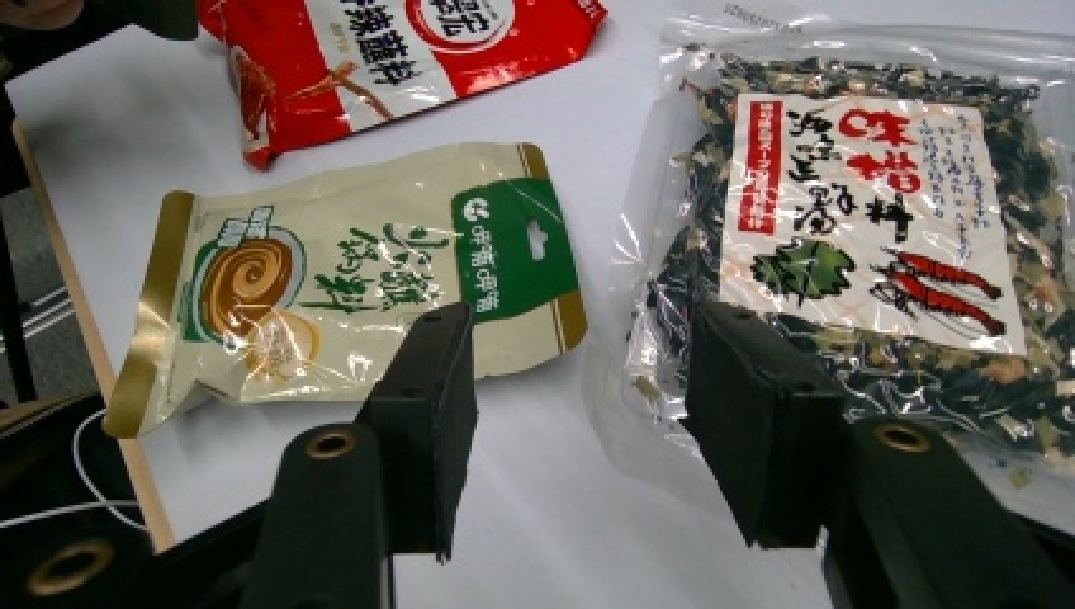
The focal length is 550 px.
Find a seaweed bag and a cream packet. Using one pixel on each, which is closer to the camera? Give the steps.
Seaweed bag: pixel (875, 216), depth ≈ 20.9 cm
Cream packet: pixel (343, 272), depth ≈ 23.4 cm
Depths: 20.9 < 23.4
Answer: seaweed bag
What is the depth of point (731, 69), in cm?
26.7
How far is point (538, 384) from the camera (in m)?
0.207
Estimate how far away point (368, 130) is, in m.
0.291
